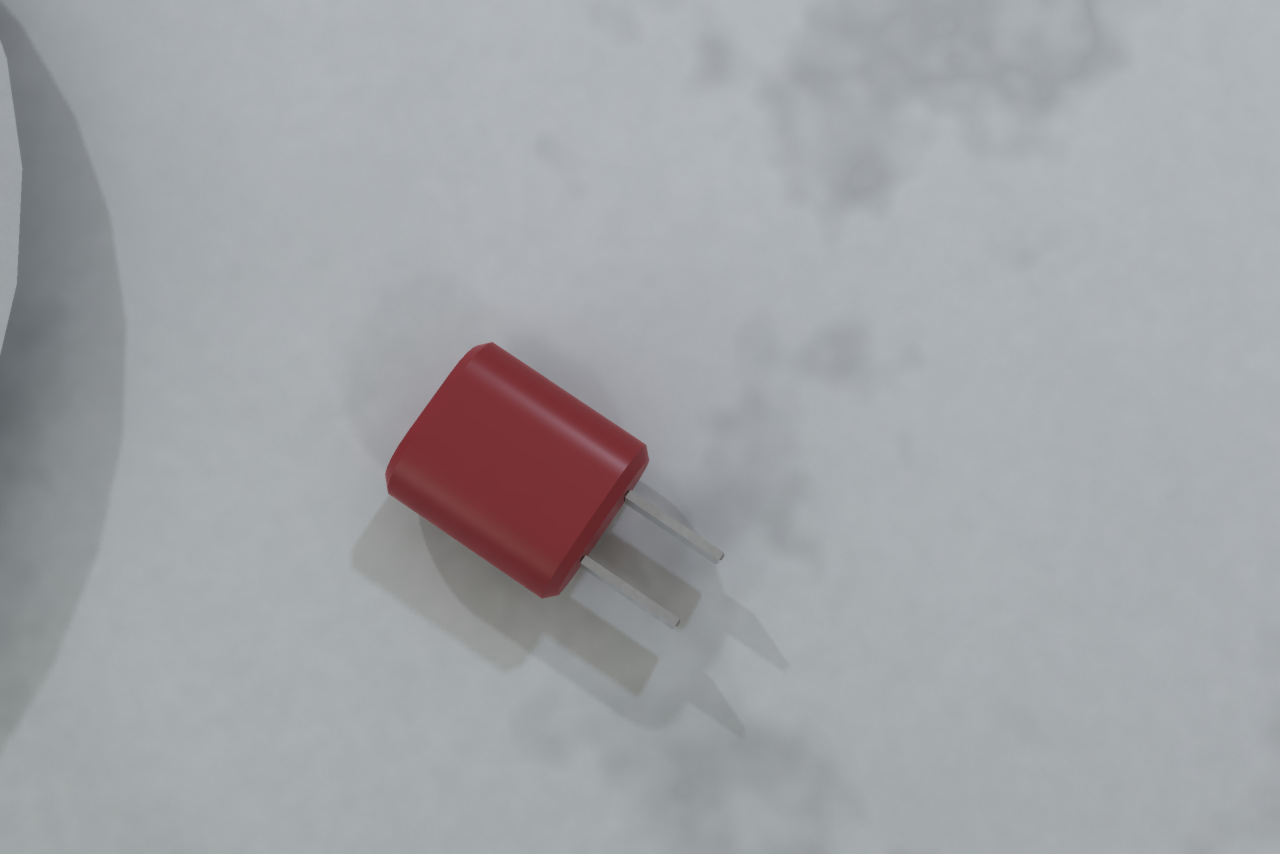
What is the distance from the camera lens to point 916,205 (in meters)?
0.27

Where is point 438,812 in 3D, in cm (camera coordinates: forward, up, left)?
(25.1, -6.2, 3.3)

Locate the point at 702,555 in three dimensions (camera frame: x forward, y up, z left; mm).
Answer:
(254, -21, -10)

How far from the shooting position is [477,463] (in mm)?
243

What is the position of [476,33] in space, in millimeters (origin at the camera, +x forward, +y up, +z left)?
(277, 70, 29)

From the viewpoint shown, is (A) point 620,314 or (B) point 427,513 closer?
(B) point 427,513

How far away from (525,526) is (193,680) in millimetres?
62

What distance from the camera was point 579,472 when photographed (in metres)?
0.24

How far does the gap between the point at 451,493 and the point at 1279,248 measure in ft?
0.50

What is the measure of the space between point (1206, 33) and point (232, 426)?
18.7cm

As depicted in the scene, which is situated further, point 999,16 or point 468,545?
point 999,16

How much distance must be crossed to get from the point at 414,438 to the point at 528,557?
0.03 m

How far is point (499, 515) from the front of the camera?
0.24m

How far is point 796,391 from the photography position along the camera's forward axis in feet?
0.87

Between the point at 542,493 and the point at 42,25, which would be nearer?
the point at 542,493

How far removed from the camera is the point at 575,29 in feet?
0.91

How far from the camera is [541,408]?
0.24 metres

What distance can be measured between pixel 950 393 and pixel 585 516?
0.229ft

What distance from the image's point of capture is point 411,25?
27.7 cm

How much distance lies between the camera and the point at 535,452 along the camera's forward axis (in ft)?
0.80

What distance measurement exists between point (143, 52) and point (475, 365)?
8.8 cm
